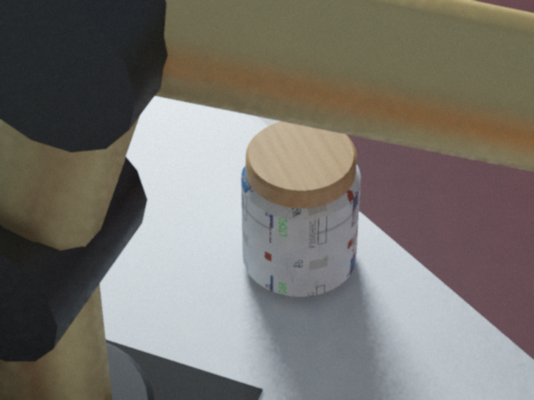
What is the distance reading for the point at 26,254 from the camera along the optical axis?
805 mm

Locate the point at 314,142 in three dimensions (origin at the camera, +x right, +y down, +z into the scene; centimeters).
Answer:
(2.9, -3.5, 103.2)

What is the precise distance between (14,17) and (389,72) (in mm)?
156

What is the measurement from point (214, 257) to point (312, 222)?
10.2 centimetres

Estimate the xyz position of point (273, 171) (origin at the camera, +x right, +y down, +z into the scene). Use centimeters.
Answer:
(0.4, -1.7, 101.4)

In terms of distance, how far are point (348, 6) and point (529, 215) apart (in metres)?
0.584

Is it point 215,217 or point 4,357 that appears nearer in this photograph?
point 4,357

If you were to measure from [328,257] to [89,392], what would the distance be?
0.195 metres

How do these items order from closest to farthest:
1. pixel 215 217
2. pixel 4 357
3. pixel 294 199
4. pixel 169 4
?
1. pixel 169 4
2. pixel 4 357
3. pixel 294 199
4. pixel 215 217

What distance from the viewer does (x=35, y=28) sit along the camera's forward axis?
68.5 cm

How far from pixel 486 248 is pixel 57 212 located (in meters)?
0.603

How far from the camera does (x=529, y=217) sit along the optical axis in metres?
1.265

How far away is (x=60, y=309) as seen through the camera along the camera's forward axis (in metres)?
0.819

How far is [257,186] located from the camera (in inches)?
39.97

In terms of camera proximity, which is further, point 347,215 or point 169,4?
point 347,215

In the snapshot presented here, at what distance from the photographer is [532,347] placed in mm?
1342

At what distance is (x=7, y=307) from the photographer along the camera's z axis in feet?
2.711

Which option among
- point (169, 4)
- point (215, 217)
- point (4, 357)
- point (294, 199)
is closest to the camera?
point (169, 4)

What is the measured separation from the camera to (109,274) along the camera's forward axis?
1083 mm

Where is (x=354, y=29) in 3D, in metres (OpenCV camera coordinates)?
(0.036, -0.071, 0.707)

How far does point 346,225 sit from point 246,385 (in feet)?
0.377

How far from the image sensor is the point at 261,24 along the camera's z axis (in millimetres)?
703
